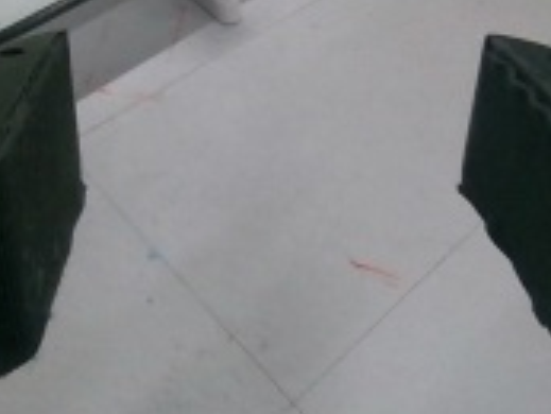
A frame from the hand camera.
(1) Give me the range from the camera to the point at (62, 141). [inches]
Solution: 4.1 inches
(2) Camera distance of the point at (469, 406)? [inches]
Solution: 6.8 inches
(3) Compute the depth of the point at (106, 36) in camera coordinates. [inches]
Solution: 8.5 inches
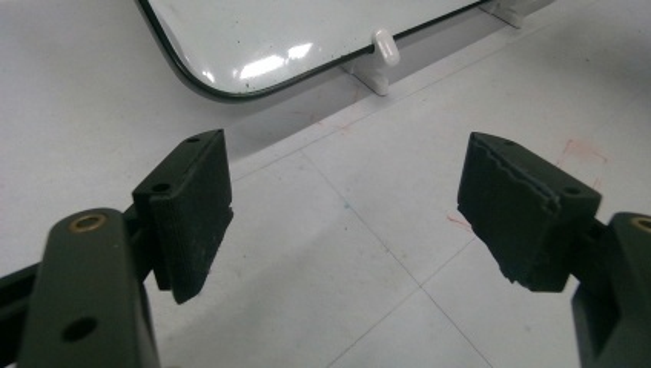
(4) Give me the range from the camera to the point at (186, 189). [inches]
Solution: 3.0 inches
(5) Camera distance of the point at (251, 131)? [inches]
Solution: 7.4 inches
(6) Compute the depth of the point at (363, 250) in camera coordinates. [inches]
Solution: 6.1 inches
